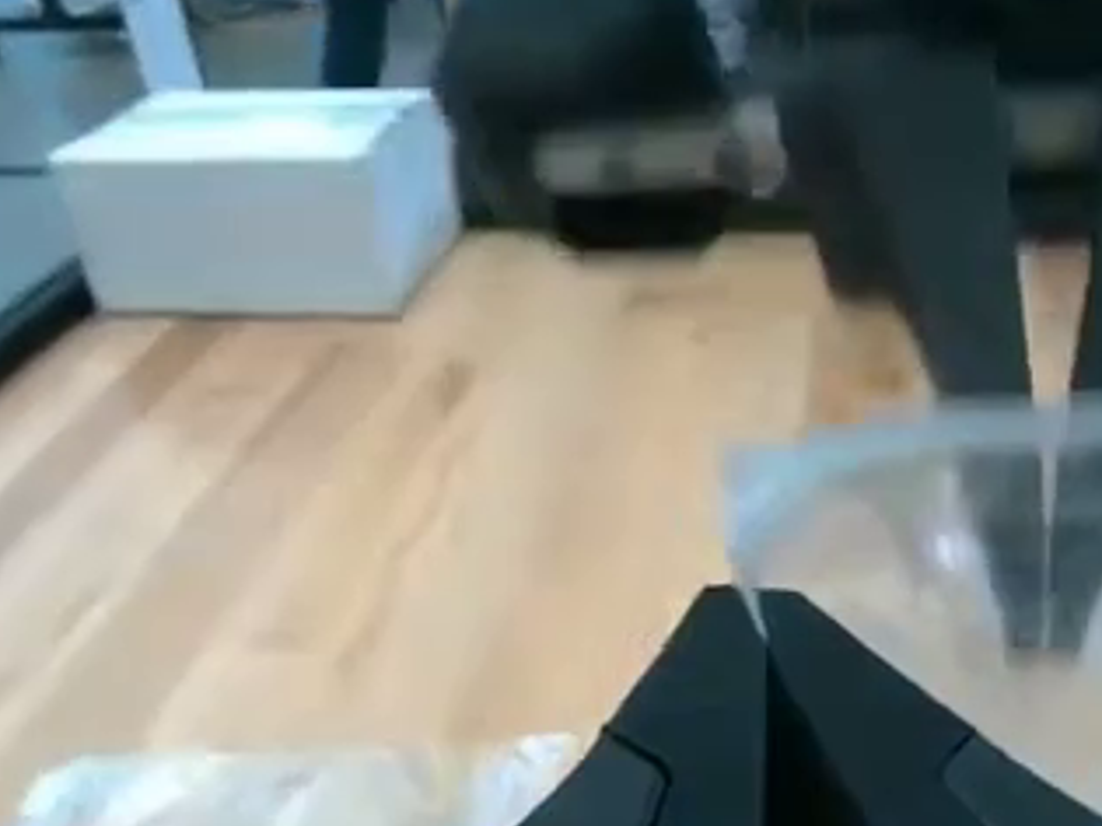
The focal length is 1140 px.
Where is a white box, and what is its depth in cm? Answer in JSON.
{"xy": [264, 204], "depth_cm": 51.3}
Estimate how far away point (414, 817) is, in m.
0.297
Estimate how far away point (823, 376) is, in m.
0.469
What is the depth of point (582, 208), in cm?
20.4
